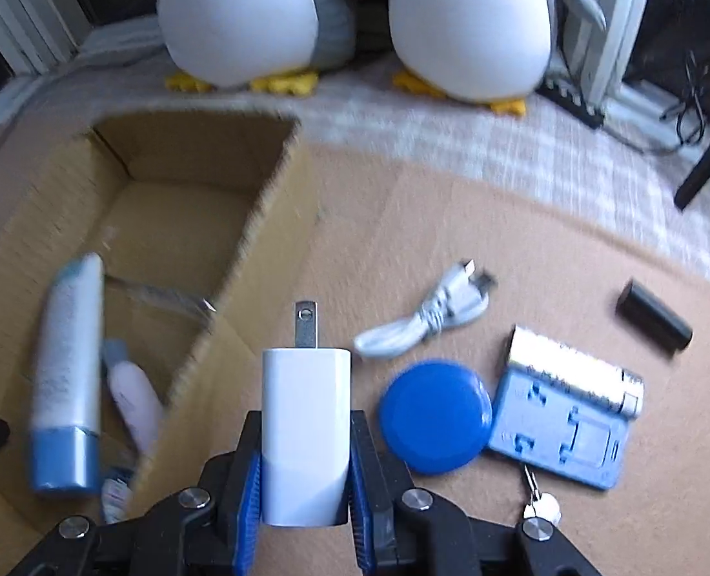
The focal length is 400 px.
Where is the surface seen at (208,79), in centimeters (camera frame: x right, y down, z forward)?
(-12.0, -18.3, 29.3)

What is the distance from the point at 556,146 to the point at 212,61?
27.1cm

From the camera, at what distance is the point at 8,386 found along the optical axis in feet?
0.581

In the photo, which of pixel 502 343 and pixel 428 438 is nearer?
pixel 428 438

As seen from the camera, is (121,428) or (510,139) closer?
(121,428)

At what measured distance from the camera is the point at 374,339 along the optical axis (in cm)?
17.4

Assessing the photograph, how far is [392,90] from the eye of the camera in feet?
0.951

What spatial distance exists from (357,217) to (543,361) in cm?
12.6

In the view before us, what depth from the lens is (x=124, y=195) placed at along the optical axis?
24.4cm

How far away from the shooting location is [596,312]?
0.626ft

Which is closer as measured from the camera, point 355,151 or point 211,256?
point 211,256

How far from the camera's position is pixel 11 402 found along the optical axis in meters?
0.173

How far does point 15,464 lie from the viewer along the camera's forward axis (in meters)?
0.154

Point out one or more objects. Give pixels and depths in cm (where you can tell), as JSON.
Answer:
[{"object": "white cable", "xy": [425, 317]}, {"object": "white charger", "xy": [306, 387], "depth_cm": 9.3}]

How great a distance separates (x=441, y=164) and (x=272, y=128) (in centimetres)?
11.5

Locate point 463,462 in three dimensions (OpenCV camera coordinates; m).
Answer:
(0.047, 0.071, 0.150)

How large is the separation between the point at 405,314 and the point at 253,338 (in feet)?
0.247

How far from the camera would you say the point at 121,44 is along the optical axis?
40.8cm
